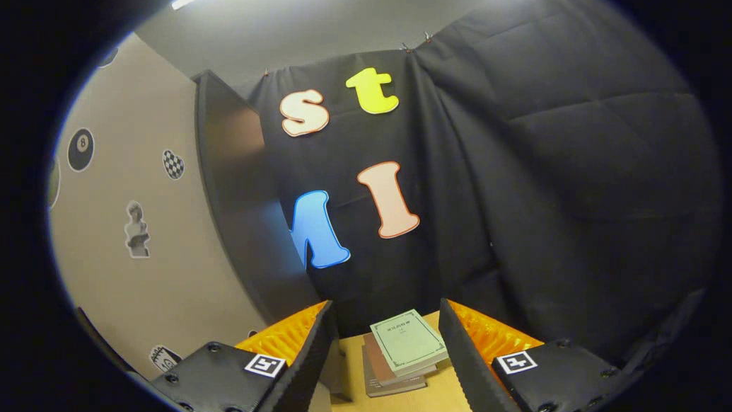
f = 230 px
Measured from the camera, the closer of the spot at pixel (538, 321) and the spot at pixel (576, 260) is the spot at pixel (576, 260).
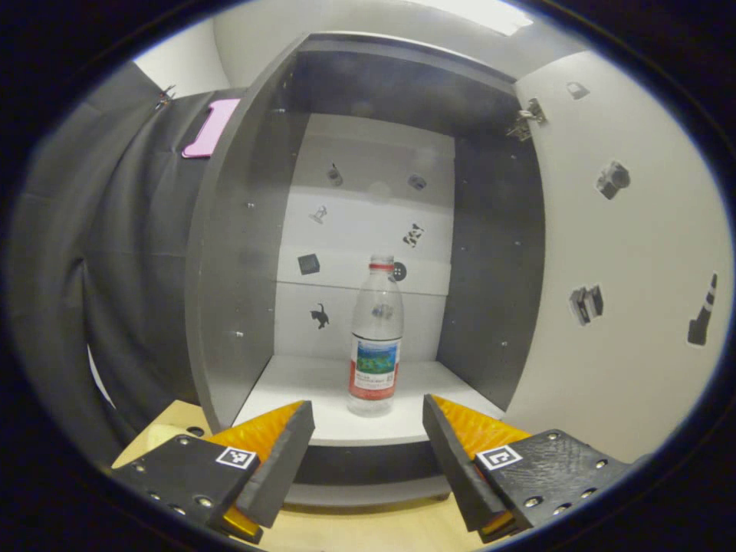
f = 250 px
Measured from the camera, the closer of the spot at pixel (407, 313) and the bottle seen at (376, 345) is the bottle seen at (376, 345).
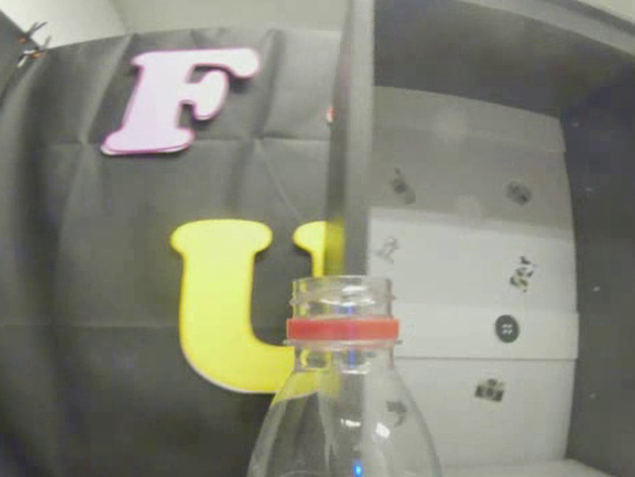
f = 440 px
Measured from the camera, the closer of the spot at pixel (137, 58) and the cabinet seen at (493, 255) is the cabinet seen at (493, 255).
